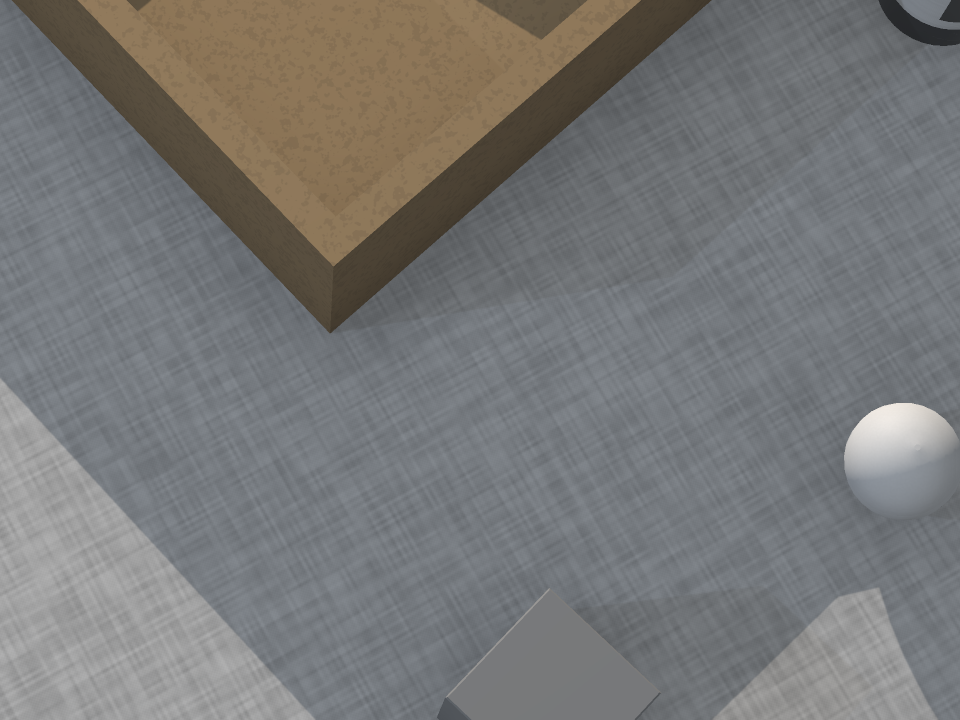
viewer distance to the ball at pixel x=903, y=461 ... 808 millimeters
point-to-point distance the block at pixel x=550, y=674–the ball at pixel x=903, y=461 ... 140 millimeters
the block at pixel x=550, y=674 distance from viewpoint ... 770 millimeters
